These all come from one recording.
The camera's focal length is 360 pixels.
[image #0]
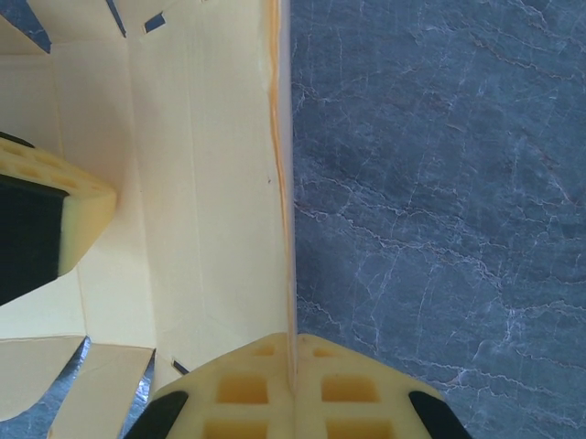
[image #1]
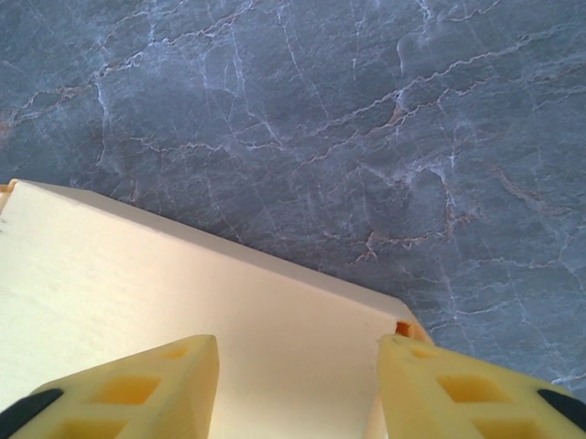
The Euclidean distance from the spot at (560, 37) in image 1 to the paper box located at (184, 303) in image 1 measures 16.1 cm.
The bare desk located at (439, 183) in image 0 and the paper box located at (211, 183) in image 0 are 12.5 cm apart.
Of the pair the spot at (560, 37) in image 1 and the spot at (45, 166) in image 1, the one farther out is the spot at (45, 166) in image 1.
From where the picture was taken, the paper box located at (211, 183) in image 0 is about 18.2 cm away.
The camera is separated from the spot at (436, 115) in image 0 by 20.0 cm.
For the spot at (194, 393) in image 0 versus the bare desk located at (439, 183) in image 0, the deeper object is the bare desk located at (439, 183) in image 0.
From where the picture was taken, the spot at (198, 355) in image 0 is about 18.3 cm away.
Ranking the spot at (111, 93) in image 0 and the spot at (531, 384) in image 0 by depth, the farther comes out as the spot at (531, 384) in image 0.
